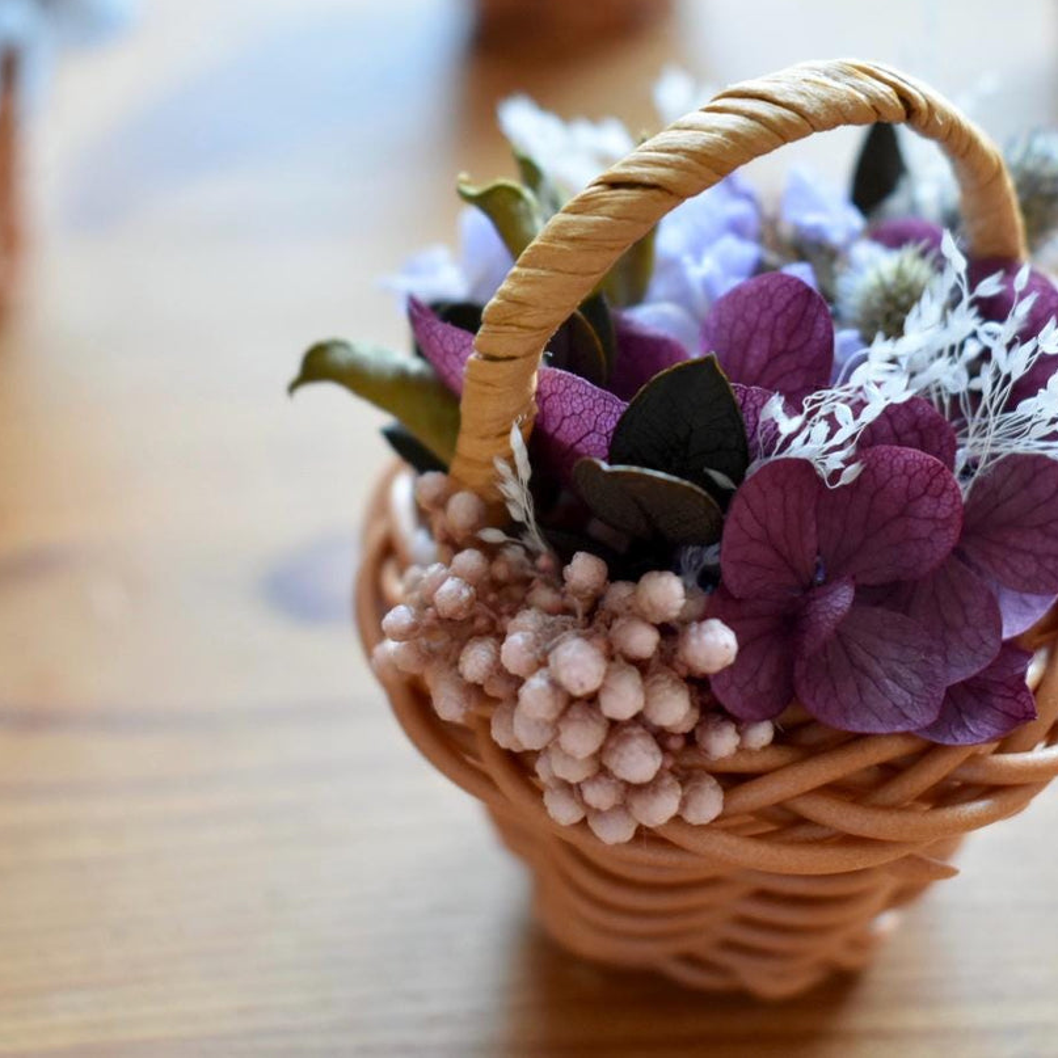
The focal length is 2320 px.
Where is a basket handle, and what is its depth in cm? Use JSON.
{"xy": [681, 181], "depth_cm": 14.9}
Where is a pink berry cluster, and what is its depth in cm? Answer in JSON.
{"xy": [570, 671], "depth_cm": 15.2}
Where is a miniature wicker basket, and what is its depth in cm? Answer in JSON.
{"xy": [810, 784], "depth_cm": 15.5}
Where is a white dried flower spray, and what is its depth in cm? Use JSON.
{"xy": [987, 391], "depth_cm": 15.9}
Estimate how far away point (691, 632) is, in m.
0.154
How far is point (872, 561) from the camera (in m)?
0.159
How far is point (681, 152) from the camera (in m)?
0.149
